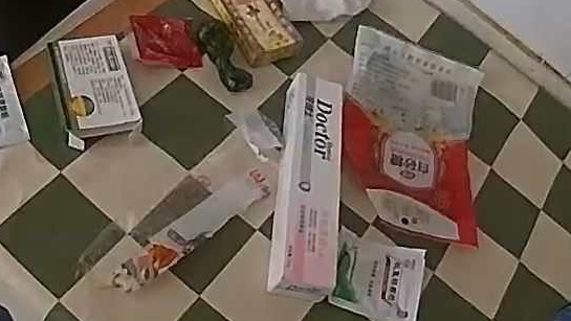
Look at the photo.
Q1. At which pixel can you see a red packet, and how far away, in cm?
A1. [166, 40], 62.0 cm

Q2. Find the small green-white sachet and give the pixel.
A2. [383, 280]

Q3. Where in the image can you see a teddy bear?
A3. No teddy bear visible.

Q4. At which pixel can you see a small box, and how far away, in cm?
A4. [97, 87], 55.1 cm

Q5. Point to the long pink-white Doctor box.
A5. [307, 200]

